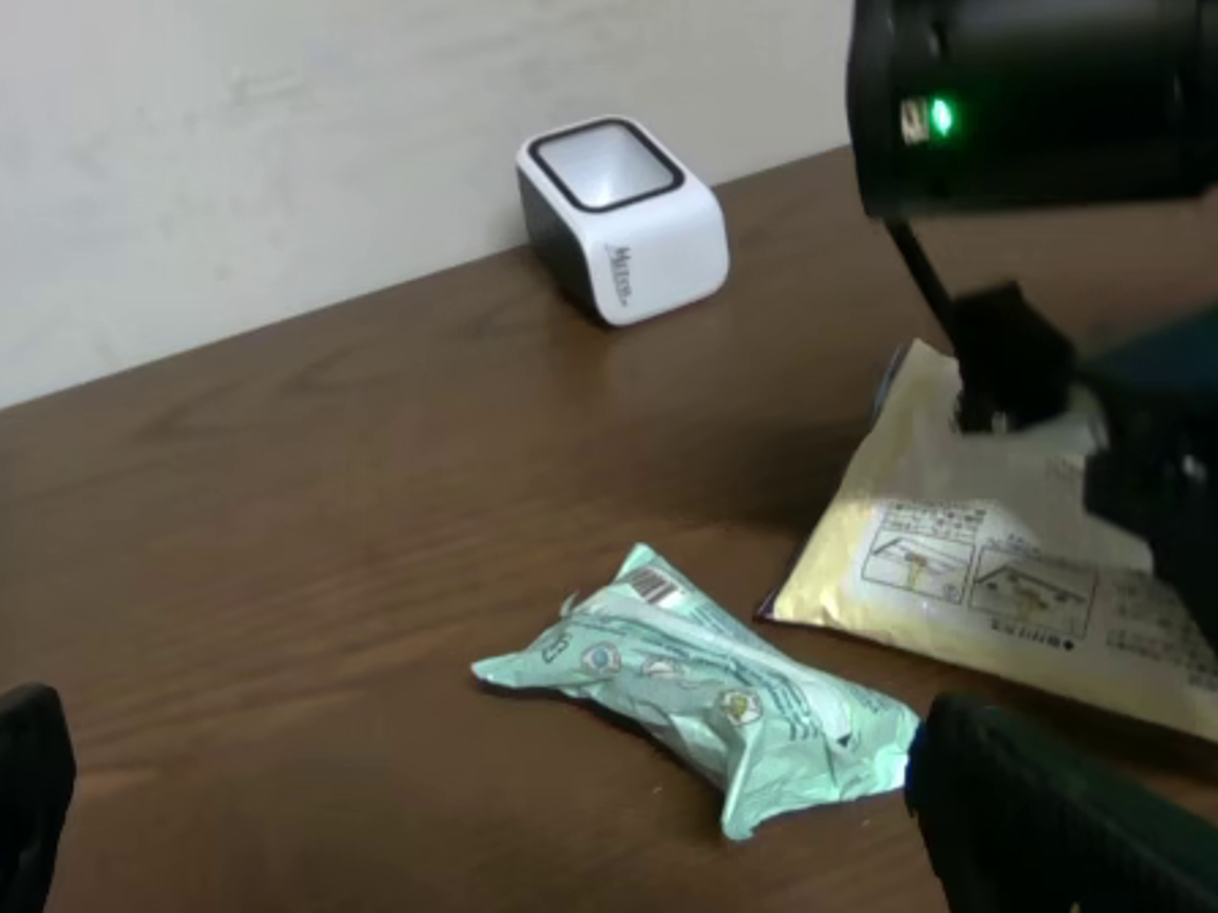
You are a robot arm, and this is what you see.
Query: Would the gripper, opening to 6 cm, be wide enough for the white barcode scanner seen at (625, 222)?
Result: No
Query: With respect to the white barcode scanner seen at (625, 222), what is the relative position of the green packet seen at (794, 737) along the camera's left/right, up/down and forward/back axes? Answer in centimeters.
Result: 0.9 cm right, 19.5 cm down and 23.5 cm back
